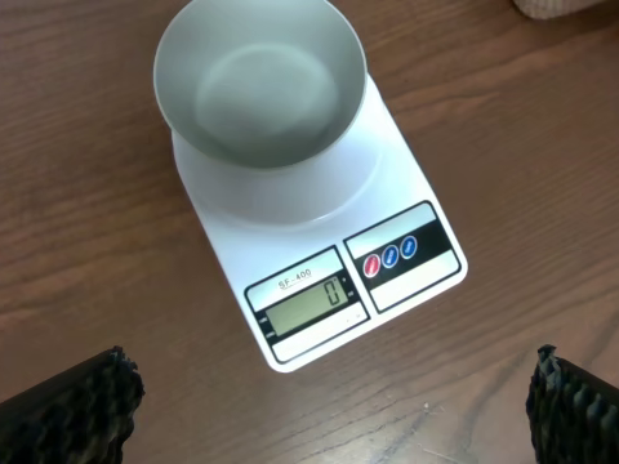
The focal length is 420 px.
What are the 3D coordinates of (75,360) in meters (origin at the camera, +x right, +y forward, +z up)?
(-0.156, 0.288, -0.086)

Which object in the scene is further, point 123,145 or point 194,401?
point 123,145

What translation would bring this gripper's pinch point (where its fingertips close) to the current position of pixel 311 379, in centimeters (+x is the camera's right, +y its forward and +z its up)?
(-0.4, 19.1, -6.7)

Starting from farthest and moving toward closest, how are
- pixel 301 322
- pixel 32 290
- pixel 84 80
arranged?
pixel 84 80 > pixel 32 290 > pixel 301 322

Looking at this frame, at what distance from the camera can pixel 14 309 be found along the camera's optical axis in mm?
294

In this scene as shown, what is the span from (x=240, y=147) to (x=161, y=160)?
0.08 meters

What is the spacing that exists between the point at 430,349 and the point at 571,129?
212 mm

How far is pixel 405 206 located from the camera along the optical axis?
28.7cm

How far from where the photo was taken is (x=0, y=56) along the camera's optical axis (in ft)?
1.09

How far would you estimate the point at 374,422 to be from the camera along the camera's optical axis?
0.28 metres

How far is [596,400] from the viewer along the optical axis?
0.237 ft

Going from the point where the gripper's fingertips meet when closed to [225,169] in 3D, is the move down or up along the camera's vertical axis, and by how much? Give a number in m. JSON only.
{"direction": "up", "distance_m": 0.074}

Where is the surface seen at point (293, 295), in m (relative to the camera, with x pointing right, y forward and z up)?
(-0.010, 0.277, -0.042)

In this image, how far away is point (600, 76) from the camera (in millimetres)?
333

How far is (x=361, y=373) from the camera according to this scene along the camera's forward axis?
0.941 feet

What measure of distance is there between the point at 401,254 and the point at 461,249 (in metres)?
0.04

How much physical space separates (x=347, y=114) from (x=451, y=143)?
4.42 inches

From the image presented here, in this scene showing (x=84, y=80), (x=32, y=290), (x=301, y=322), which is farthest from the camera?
(x=84, y=80)

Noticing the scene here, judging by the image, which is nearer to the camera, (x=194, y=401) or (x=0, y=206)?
(x=194, y=401)

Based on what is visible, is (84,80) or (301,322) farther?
(84,80)

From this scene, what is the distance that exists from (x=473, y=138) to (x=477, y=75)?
0.06m

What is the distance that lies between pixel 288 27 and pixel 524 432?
31.7 cm

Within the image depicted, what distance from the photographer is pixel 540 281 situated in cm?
30.0

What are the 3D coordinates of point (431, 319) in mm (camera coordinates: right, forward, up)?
(87, 294, -62)

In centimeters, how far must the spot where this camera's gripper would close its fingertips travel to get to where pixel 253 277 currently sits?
18.7

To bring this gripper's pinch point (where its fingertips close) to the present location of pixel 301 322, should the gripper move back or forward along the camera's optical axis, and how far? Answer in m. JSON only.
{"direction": "forward", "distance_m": 0.181}

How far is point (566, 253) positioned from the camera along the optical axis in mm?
304
